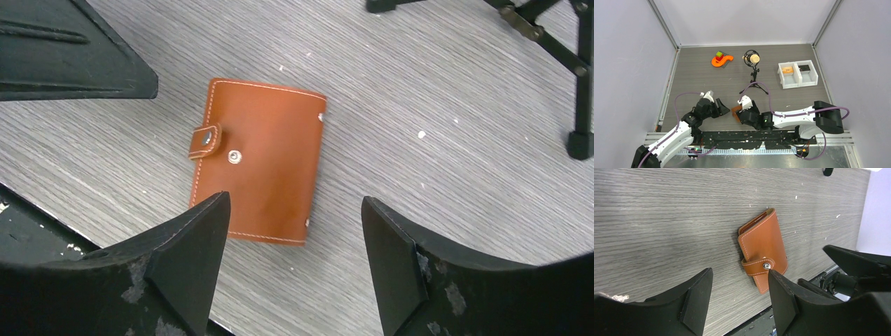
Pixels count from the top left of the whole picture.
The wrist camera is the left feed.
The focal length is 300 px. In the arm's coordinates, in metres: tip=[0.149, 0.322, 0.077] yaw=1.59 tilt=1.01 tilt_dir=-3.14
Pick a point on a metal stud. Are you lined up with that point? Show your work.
Metal stud: at (233, 157)
Where the gripper would land if lowered straight down: (292, 204)
Offset right in the image ≈ -0.039 m
Offset up in the image ≈ 0.030 m
Image right, in the arm's axes = (cos(yaw), sin(yaw)) = (cos(1.59), sin(1.59)) = (-0.019, 1.000)
Image up, in the arm's axes = (-sin(yaw), cos(yaw)) = (-1.000, -0.019)
Move = offset right × image right + offset up × image up = -0.039 × (-0.019, 1.000) + 0.030 × (-1.000, -0.019) = (-0.029, -0.040) m
New position = tip + move = (0.149, 0.322) + (-0.029, -0.040) = (0.120, 0.282) m
Length of the move = √((-0.029)² + (-0.040)²) = 0.049 m
Lined up (within 0.02 m)? 0.049 ≥ 0.02, so no
